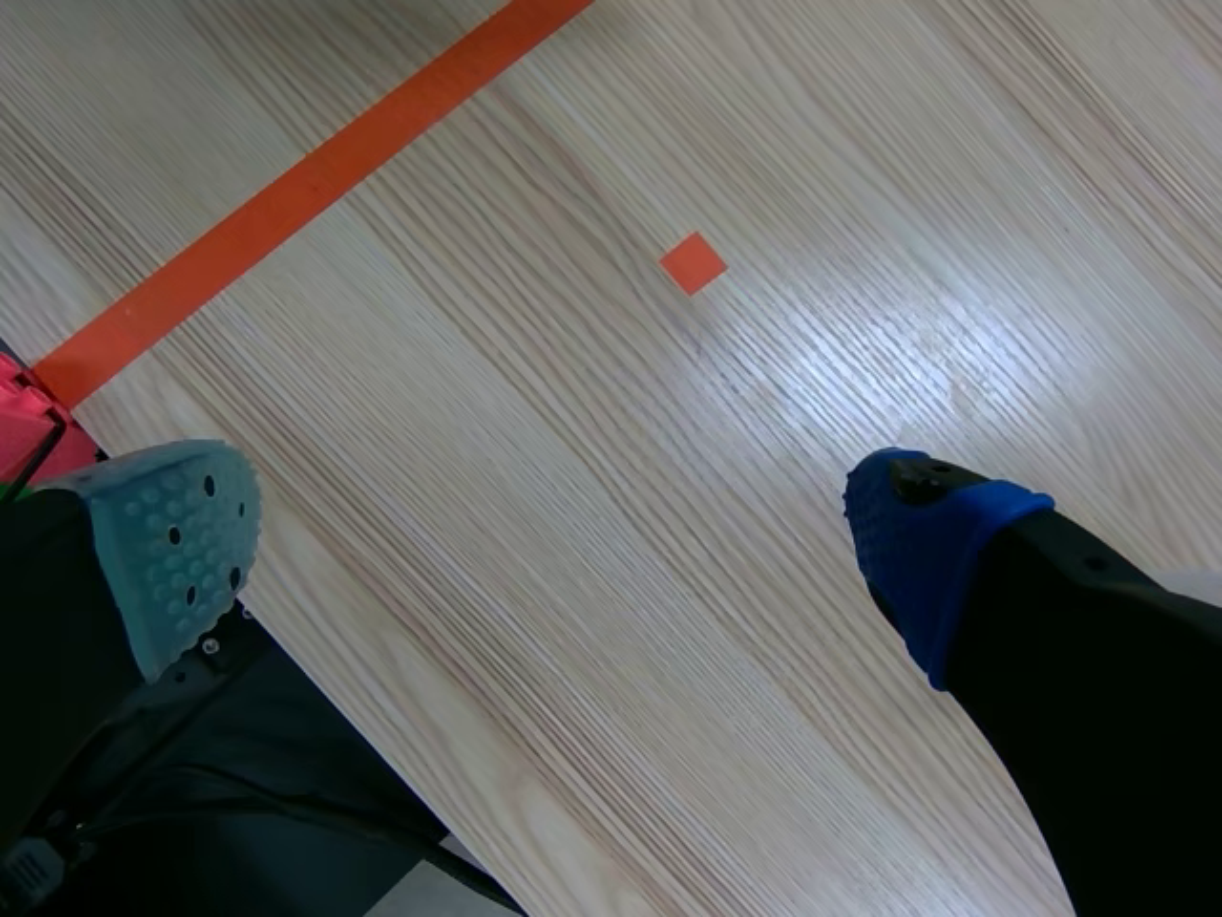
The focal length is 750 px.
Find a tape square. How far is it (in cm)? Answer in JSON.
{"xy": [692, 260], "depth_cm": 29.6}
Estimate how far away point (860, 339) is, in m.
0.303
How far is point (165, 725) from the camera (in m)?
0.442
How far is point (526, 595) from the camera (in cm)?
27.7
